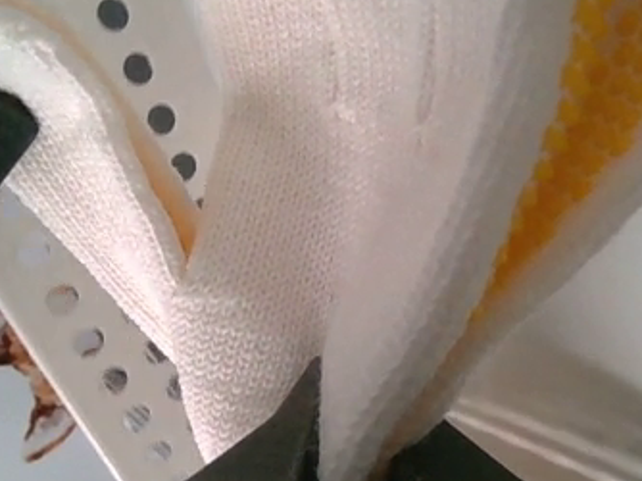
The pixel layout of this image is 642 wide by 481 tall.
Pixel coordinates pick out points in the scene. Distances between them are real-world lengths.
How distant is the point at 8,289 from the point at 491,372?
12.4cm

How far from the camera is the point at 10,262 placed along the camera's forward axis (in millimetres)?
185

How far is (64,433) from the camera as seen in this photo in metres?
0.674

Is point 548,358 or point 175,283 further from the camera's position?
point 548,358

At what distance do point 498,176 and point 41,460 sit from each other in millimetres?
662

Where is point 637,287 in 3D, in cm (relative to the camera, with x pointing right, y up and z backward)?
(6.2, -0.9, -14.4)

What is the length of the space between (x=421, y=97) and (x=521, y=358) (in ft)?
0.291

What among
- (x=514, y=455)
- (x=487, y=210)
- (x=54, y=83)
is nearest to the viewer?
(x=487, y=210)

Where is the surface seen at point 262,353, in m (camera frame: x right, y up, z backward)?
(-0.011, -0.022, -0.148)

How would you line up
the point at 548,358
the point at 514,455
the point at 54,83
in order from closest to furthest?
the point at 54,83 → the point at 548,358 → the point at 514,455

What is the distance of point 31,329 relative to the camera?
189 mm

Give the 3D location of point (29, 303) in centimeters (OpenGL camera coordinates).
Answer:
(-7.1, -1.5, -18.8)

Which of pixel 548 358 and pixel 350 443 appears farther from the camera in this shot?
pixel 548 358

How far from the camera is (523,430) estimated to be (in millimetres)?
203

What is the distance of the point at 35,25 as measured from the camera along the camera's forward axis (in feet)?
0.428

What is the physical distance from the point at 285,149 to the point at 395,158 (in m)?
0.025

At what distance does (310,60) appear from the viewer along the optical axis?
13.9 cm

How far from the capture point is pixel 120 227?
15.0 cm

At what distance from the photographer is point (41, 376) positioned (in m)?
0.645

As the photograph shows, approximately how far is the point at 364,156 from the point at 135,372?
101mm

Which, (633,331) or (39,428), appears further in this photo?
(39,428)

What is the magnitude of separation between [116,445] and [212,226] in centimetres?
9.0

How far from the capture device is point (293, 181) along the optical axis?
14.4cm
